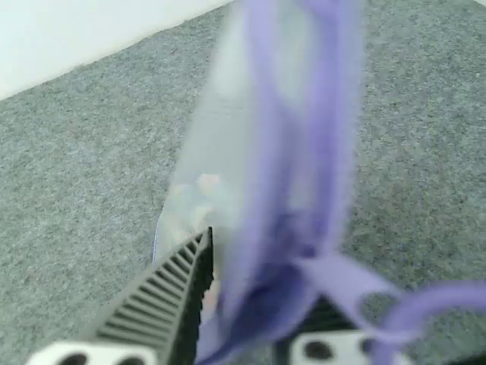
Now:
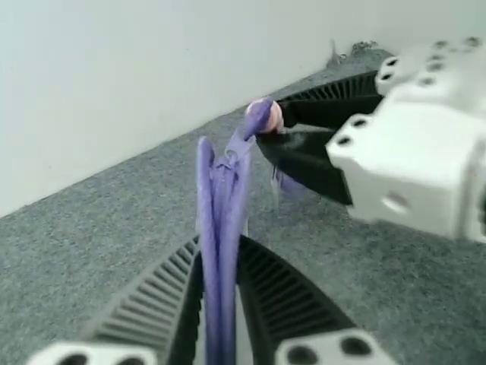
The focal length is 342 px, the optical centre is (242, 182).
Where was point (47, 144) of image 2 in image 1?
out of view
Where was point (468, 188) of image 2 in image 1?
out of view
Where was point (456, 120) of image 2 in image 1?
out of view
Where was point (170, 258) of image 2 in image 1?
on the gripper
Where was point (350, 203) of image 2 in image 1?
moved
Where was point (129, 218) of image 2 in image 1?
[19, 188]
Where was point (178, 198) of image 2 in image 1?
[93, 159]
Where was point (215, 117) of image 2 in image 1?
[154, 32]
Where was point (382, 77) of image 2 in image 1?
moved
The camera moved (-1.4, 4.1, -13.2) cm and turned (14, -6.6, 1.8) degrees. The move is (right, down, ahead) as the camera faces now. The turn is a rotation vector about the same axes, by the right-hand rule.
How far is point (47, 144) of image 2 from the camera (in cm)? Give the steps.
Match in image 1: out of view, so can't triangulate
Depth ≈ 45.2 cm
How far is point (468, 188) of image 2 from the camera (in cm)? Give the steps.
Match in image 1: out of view, so can't triangulate
Depth ≈ 12.5 cm
